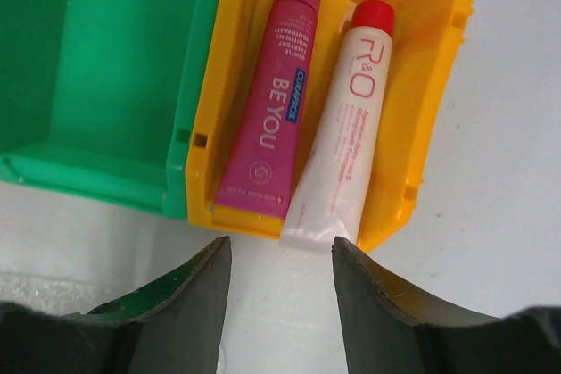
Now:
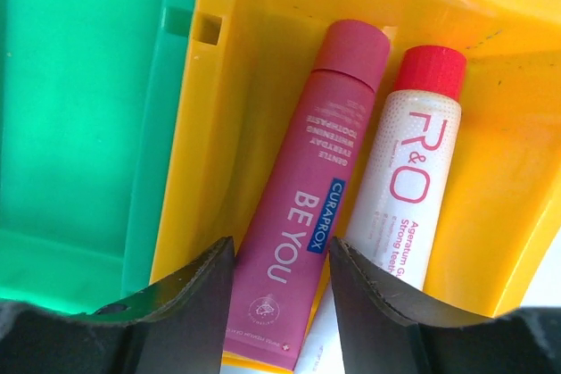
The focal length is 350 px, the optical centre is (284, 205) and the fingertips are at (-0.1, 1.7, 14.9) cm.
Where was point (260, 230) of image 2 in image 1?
[252, 108]
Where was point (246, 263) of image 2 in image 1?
[244, 135]
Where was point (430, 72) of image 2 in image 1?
[372, 16]
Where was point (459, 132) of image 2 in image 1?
[392, 54]
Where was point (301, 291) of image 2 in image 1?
[285, 154]
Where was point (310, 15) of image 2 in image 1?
out of view
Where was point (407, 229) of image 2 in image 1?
[361, 115]
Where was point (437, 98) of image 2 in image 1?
[377, 31]
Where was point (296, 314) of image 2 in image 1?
[284, 173]
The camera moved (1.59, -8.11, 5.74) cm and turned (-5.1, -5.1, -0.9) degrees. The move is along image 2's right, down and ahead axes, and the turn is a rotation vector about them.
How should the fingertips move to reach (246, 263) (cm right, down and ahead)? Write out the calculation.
Match in image 1: (244, 135)
Lens distortion: small
With the camera's turn undone = (244, 135) rotated by (5.1, 5.1, 0.9) degrees = (276, 102)
Parallax in y = 102 - 263 = -161 px
Pixels from centre = 102 - 205 = -103 px
Depth = (focal length * move down - pixels from centre * move ahead) / parallax = (350 * (-8.11) - (-103) * 5.74) / (-161) = (-2838.5 - (-591.22)) / (-161) = -2247.28 / (-161) = 14.0 cm
Right of the camera = (x - centre x) * depth / focal length = (246 - 284) * 14.0 / 350 = -1.5 cm
Down from the camera = (y - centre y) * depth / focal length = (263 - 205) * 14.0 / 350 = 2.3 cm
Offset = (right, down, depth) - fingertips = (-1.5, 2.3, 14.0) - (-0.1, 1.7, 14.9) = (-1.4, 0.6, -0.9) cm
Would closing now pinch that exact spot? yes
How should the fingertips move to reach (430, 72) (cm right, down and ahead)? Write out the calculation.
Match in image 1: (372, 16)
Lens distortion: small
With the camera's turn undone = (372, 16) rotated by (5.1, 5.1, 0.9) degrees = (415, -31)
Parallax in y = -31 - 72 = -103 px
Pixels from centre = -31 - 205 = -236 px
Depth = (focal length * move down - pixels from centre * move ahead) / parallax = (350 * (-8.11) - (-236) * 5.74) / (-103) = (-2838.5 - (-1354.64)) / (-103) = -1483.86 / (-103) = 14.4 cm
Right of the camera = (x - centre x) * depth / focal length = (430 - 284) * 14.4 / 350 = 6.0 cm
Down from the camera = (y - centre y) * depth / focal length = (72 - 205) * 14.4 / 350 = -5.5 cm
Offset = (right, down, depth) - fingertips = (6.0, -5.5, 14.4) - (-0.1, 1.7, 14.9) = (6.1, -7.2, -0.5) cm
Would closing now pinch that exact spot? no
